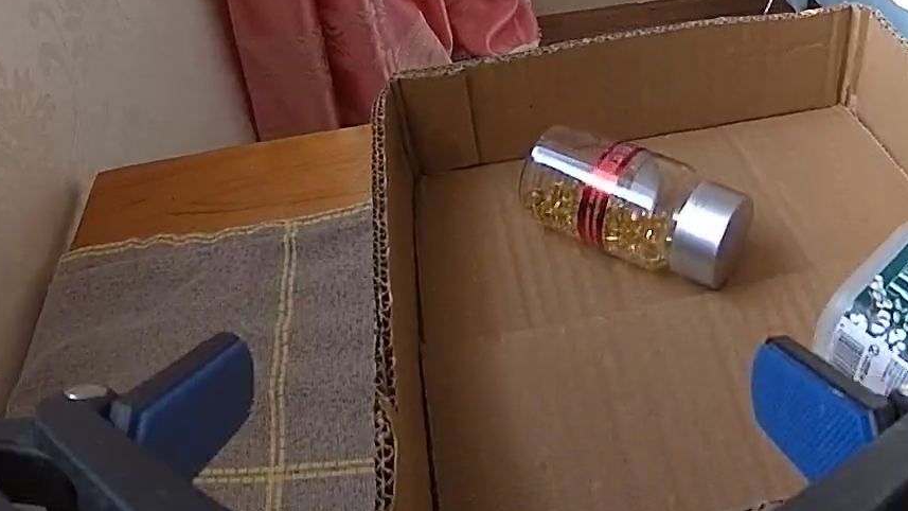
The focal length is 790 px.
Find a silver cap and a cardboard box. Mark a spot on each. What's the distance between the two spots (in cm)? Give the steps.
Silver cap: pixel (709, 236), depth ≈ 29.6 cm
Cardboard box: pixel (562, 394), depth ≈ 28.8 cm
Offset across the image ≈ 8.2 cm
Depth offset = 29.6 − 28.8 = 0.8 cm
Straight-line distance = √(offset across the image² + depth offset²) = √(8.2² + 0.8²) = 8.2 cm
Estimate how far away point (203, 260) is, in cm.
37.7
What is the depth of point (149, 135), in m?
0.602
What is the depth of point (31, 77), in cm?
41.3
